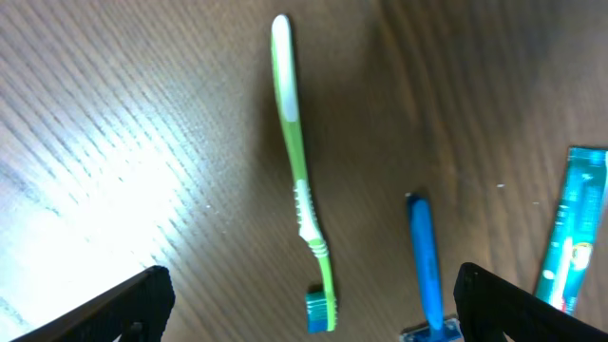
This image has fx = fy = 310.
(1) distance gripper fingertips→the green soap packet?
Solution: From the fingertips, the distance to the green soap packet comes to 0.208 metres.
